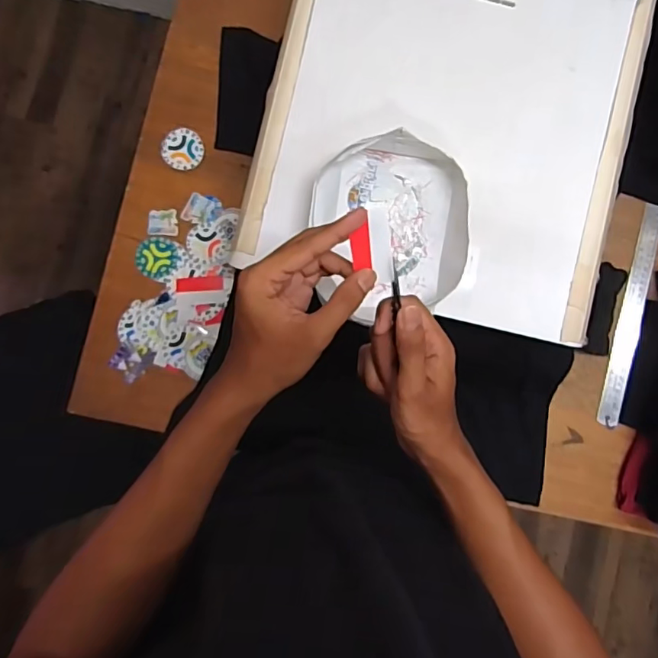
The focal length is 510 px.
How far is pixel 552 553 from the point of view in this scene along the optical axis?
4.868 ft

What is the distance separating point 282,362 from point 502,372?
16.14 inches

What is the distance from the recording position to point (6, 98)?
5.133 ft

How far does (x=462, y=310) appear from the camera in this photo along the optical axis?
0.547 metres

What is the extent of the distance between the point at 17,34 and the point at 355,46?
1519 millimetres

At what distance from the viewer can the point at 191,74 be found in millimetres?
719

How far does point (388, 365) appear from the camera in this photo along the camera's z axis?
1.347ft

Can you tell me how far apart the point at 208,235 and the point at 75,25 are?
1304 millimetres

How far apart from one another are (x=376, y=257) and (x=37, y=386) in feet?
4.607

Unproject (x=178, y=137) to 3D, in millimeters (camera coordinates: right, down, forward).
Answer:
(-208, -271, 726)

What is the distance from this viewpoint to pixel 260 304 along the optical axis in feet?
1.201

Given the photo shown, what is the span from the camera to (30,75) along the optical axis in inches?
61.94

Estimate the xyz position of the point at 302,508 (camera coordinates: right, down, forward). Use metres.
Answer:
(-0.018, 0.143, 0.437)

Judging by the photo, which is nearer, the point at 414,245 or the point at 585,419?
the point at 414,245

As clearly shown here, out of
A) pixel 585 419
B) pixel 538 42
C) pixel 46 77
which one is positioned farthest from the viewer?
pixel 46 77

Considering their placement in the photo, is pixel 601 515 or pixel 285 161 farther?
pixel 601 515

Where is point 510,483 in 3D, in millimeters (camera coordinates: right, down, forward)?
(251, 210, 705)

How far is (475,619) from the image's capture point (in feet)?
1.163

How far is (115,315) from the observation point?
0.745 metres

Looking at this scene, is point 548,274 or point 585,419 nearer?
point 548,274

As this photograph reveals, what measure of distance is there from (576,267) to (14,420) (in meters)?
1.461

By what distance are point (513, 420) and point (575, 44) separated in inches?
18.78

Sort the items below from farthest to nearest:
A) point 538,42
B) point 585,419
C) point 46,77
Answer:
point 46,77
point 585,419
point 538,42
